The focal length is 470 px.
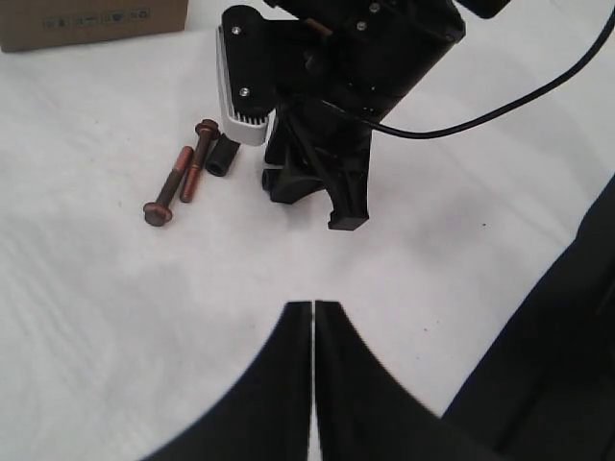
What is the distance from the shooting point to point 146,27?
411mm

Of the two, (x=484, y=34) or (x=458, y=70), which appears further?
(x=484, y=34)

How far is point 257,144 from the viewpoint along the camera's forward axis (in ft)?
0.792

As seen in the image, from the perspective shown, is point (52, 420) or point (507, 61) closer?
point (52, 420)

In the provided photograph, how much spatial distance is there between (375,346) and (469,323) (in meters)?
0.089

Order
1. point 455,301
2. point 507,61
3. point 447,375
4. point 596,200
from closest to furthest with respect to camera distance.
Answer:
point 447,375 < point 455,301 < point 596,200 < point 507,61

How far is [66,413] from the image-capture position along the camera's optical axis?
0.269 m

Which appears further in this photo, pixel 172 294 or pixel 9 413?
pixel 172 294

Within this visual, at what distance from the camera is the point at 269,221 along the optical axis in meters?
0.372

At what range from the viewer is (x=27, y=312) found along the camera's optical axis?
28.7 cm

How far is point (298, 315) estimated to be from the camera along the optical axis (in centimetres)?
10.5

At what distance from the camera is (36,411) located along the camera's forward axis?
26.5 cm

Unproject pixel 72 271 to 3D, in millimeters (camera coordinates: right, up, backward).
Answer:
(-151, -39, -307)

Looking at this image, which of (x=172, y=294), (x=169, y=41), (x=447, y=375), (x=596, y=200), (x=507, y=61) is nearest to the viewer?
(x=172, y=294)

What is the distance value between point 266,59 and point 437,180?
10.38 inches

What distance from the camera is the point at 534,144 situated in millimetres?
525

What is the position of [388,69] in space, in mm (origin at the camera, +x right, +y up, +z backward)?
(40, 70, -238)

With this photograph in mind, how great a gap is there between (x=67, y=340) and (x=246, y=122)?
0.575 feet

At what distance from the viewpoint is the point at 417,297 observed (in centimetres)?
38.0

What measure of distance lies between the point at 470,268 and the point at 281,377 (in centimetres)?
36.2

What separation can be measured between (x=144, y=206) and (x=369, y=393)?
282 mm

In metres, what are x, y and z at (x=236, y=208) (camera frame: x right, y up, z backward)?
(-0.055, 0.001, -0.368)
